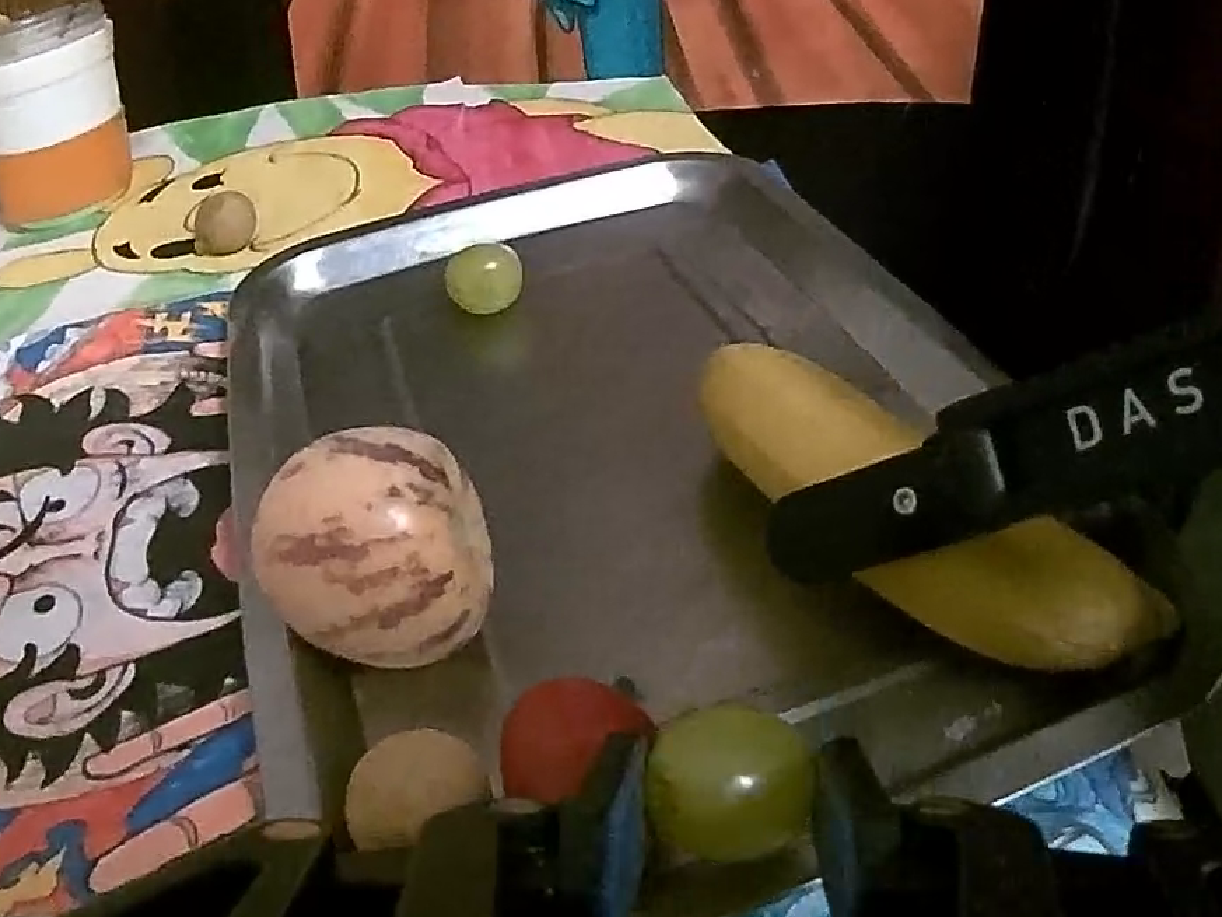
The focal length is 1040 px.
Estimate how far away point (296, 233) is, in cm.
41.9
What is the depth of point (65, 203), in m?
0.437
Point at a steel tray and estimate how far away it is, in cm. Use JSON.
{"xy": [578, 329], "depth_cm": 33.1}
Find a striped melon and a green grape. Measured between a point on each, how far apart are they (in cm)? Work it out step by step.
Striped melon: pixel (373, 545), depth ≈ 19.2 cm
Green grape: pixel (731, 781), depth ≈ 13.4 cm
Gap across the image ≈ 7.4 cm
Depth gap = 19.2 - 13.4 = 5.8 cm
Distance = sqrt(gap across the image^2 + depth gap^2) = sqrt(7.4^2 + 5.8^2) = 9.4 cm
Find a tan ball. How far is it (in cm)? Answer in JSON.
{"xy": [410, 781], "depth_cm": 17.4}
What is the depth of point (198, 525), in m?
0.262
